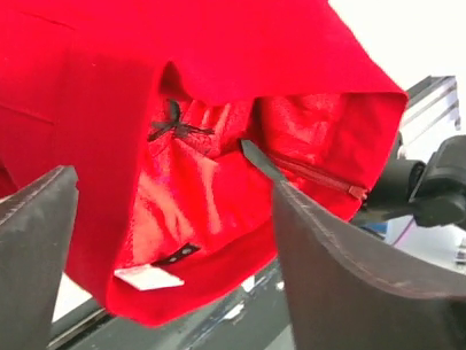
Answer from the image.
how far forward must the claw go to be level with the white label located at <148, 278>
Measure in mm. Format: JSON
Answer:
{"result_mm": 13}
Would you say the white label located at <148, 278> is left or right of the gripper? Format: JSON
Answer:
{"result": "left"}
